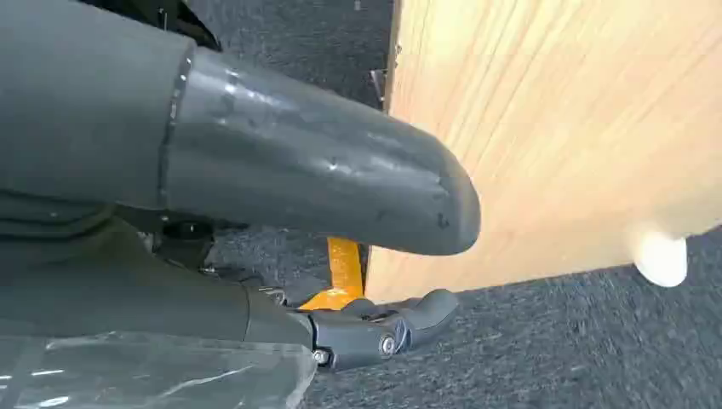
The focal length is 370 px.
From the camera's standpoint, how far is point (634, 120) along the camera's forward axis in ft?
0.973

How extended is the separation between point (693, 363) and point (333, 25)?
117.9 cm

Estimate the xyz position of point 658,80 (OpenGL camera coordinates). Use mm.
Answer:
(210, 89, -257)

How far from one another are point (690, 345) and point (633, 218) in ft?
1.315

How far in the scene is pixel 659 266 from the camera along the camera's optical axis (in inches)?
28.31

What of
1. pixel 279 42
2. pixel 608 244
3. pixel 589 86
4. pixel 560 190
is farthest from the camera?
pixel 279 42

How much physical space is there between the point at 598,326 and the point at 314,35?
3.356 ft

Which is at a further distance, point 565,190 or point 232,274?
point 232,274

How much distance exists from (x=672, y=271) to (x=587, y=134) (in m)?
0.625

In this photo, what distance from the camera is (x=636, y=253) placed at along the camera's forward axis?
698 millimetres

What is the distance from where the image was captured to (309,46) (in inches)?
41.75

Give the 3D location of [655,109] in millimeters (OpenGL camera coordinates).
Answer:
(233, 77, -289)

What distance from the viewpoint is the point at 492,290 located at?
0.733 metres

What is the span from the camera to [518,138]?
0.960ft

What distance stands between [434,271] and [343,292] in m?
0.222

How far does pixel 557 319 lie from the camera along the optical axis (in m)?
0.711

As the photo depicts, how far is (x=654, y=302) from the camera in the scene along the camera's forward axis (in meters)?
0.737

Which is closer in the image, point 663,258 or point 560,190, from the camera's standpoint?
point 560,190

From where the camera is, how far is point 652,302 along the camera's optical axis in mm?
737

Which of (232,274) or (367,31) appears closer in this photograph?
(232,274)

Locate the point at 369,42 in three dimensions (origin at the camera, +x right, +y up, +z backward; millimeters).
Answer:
(25, 490, -1090)

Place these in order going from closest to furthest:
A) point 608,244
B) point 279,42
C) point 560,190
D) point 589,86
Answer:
point 589,86, point 560,190, point 608,244, point 279,42

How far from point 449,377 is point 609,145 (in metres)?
0.493
